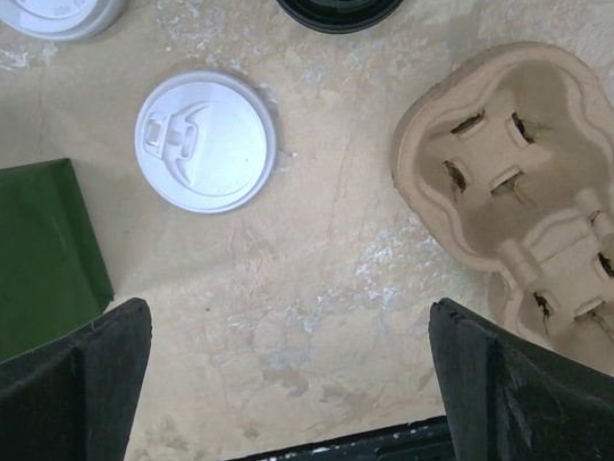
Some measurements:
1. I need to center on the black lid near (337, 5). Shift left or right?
Right
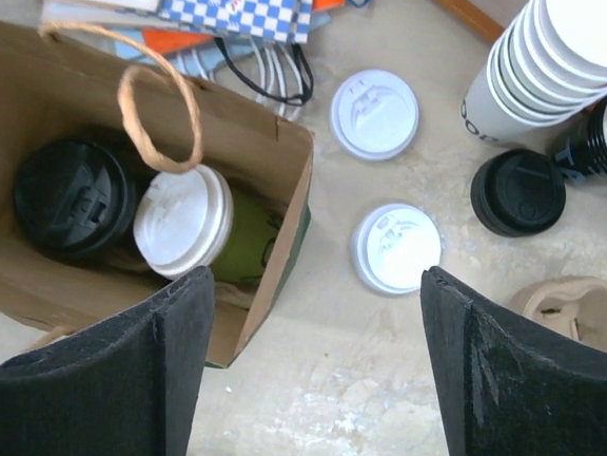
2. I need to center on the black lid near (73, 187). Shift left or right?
Left
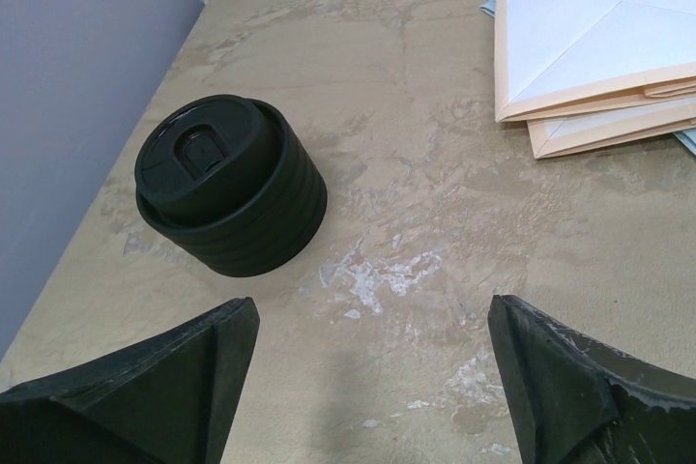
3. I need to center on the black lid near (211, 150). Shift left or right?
Left
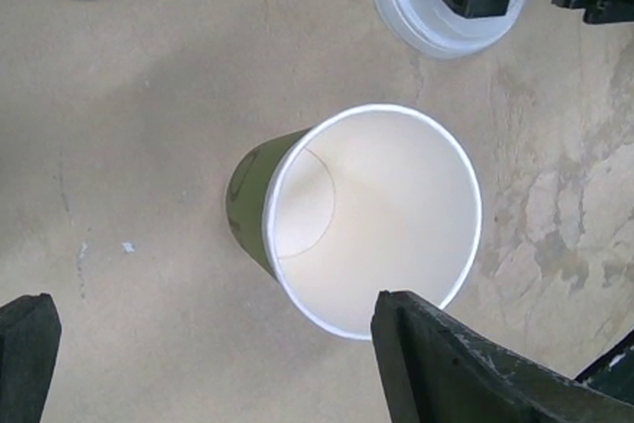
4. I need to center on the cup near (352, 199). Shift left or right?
Right
